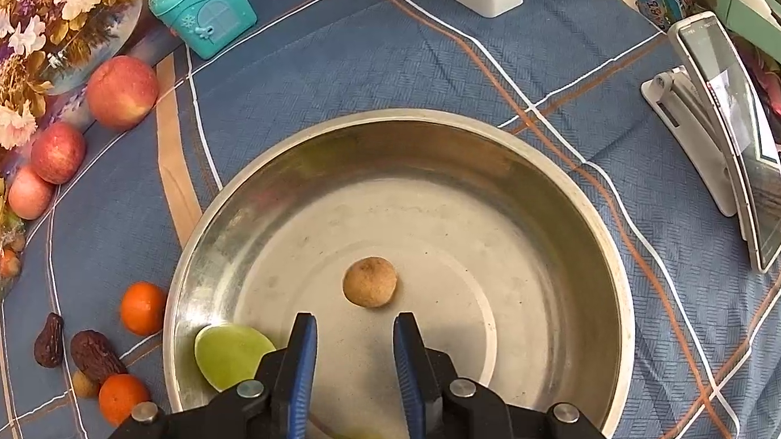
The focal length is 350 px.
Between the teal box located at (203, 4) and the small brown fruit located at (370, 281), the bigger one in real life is the teal box.
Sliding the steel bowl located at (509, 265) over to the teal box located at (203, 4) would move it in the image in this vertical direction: up.
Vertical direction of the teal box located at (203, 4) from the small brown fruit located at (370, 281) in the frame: up
